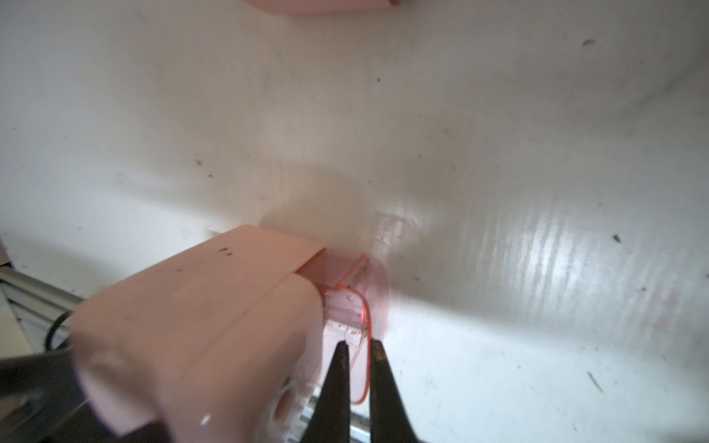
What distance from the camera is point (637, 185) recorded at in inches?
3.09

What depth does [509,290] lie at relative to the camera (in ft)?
0.333

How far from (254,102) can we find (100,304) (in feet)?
0.294

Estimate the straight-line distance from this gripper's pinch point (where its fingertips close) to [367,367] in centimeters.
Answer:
5.1

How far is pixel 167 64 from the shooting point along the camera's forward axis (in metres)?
0.126

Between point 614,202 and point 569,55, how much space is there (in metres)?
0.047

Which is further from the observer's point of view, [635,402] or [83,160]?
[83,160]

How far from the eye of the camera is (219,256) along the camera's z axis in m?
0.100

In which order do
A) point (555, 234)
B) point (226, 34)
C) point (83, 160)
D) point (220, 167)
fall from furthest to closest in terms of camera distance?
1. point (83, 160)
2. point (220, 167)
3. point (226, 34)
4. point (555, 234)

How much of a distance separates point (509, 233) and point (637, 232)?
3.7 centimetres

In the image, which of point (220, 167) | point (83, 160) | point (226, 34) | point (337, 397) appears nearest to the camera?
point (337, 397)

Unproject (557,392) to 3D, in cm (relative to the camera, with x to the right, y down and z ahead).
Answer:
(8.6, 7.0, 10.6)

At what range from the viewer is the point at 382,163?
0.340ft

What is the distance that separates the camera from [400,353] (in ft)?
0.424

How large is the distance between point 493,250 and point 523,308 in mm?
27

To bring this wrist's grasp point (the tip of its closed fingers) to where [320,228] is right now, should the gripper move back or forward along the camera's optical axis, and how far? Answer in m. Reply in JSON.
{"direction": "forward", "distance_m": 0.027}

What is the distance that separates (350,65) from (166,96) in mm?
105

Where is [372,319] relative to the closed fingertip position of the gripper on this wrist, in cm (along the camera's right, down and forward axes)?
(0.7, -0.2, 3.5)

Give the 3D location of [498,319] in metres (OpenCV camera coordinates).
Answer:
(0.060, 0.040, 0.106)

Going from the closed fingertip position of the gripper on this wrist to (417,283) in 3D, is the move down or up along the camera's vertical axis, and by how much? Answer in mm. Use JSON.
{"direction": "up", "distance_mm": 23}

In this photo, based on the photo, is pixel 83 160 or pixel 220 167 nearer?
pixel 220 167

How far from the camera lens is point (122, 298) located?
3.05 inches

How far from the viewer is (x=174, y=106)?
0.131m

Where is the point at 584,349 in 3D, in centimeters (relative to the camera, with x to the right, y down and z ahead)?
(8.9, 4.8, 9.8)

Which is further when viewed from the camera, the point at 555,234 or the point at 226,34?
the point at 226,34

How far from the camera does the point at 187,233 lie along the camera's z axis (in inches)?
6.12

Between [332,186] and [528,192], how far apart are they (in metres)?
0.077
